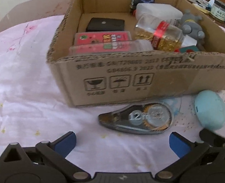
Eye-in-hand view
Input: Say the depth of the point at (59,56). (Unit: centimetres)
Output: 13.0 cm
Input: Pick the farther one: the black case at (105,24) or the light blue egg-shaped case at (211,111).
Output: The black case
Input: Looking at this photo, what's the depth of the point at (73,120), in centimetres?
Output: 15.9 cm
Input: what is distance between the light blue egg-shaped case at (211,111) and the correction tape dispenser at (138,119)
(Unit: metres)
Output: 0.094 m
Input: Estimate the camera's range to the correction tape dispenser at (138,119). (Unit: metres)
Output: 0.152 m
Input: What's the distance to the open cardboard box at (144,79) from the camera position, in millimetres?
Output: 139 mm
